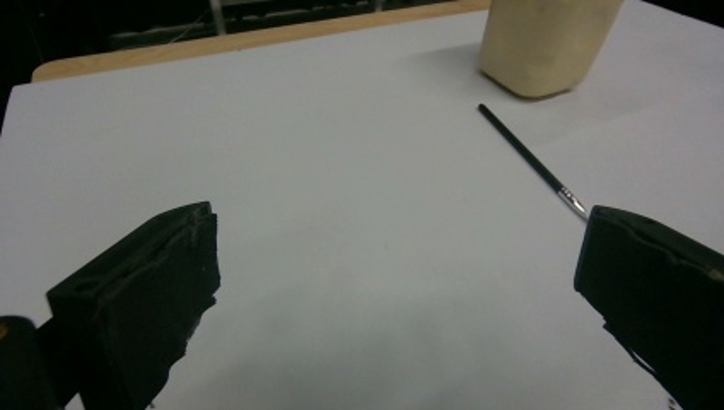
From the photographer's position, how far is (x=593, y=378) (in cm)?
17.1

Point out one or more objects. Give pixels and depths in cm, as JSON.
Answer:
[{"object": "cup", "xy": [547, 43], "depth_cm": 29.9}, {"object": "brush", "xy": [531, 159], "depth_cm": 27.7}]

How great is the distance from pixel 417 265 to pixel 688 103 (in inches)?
13.48

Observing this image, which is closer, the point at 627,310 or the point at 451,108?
the point at 627,310

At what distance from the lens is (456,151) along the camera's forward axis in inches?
11.23

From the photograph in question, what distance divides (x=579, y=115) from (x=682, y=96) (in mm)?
127

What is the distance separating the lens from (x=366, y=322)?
0.609 feet

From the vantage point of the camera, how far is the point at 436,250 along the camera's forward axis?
21.8 centimetres

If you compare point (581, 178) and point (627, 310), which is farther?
point (581, 178)

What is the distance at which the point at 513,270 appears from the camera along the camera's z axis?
8.28 inches

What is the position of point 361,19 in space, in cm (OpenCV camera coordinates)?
(-0.1, -26.4, 52.4)

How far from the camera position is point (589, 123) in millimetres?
321

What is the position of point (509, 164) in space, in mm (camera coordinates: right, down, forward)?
(110, -30, 277)

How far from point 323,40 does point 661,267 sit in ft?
1.367

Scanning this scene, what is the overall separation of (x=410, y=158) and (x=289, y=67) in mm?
176

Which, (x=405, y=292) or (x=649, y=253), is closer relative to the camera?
(x=649, y=253)

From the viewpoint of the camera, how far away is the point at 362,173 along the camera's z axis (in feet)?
0.863

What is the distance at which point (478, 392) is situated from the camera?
165mm
